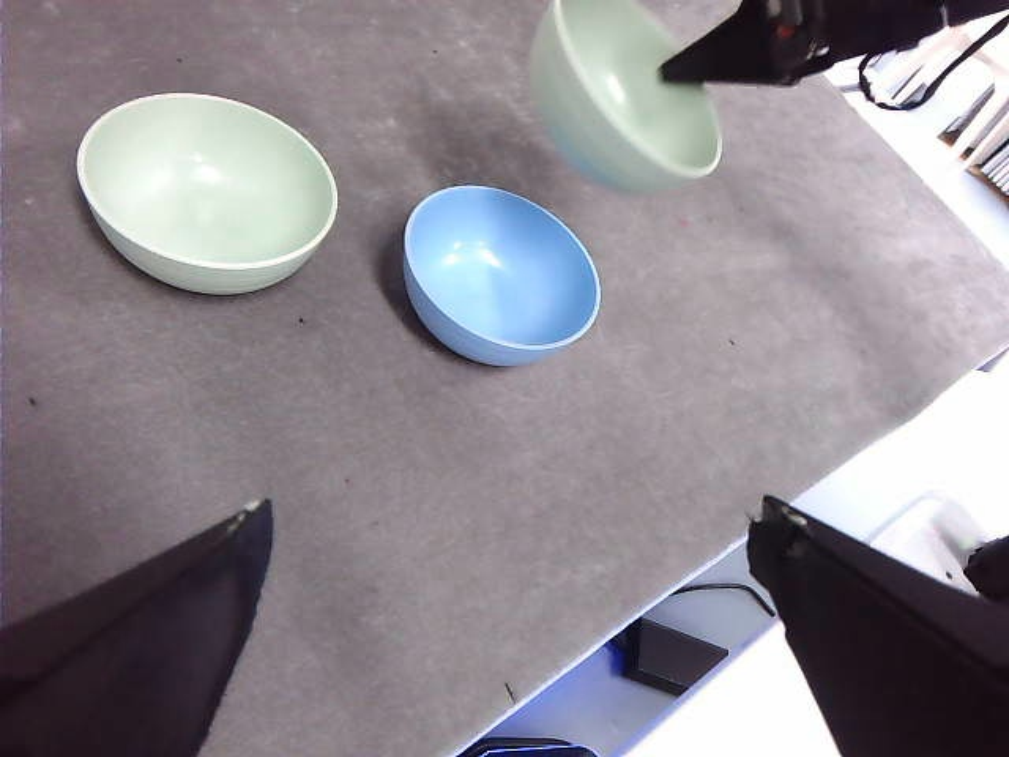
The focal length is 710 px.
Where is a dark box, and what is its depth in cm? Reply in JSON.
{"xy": [670, 653], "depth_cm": 131.9}
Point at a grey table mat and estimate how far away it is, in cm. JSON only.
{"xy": [475, 475], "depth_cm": 44.0}
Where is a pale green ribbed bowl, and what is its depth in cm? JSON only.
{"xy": [623, 95], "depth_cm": 52.2}
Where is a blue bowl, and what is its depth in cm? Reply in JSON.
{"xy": [502, 273], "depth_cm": 53.3}
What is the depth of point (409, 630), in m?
0.375
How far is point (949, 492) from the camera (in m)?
0.657
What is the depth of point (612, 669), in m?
1.308
